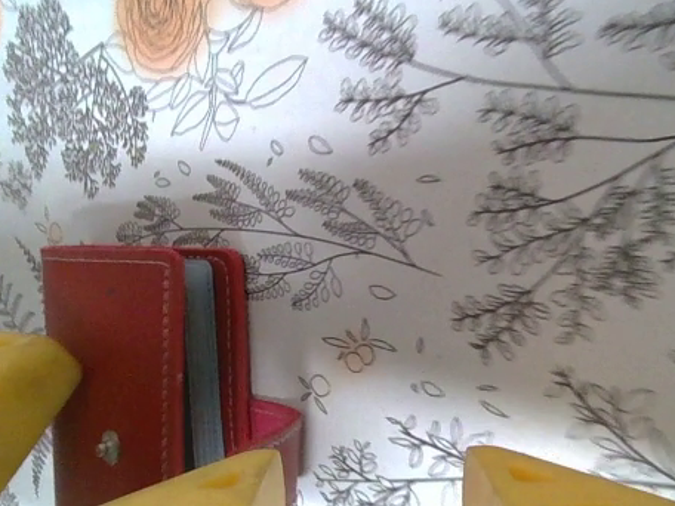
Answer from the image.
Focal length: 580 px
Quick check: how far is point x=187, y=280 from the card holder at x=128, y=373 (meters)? 0.029
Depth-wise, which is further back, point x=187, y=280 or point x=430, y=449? point x=187, y=280
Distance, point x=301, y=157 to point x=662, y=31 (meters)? 0.079
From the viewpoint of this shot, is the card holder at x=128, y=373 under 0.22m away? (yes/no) yes
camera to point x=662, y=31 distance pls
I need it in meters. 0.092
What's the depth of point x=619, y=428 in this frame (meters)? 0.102
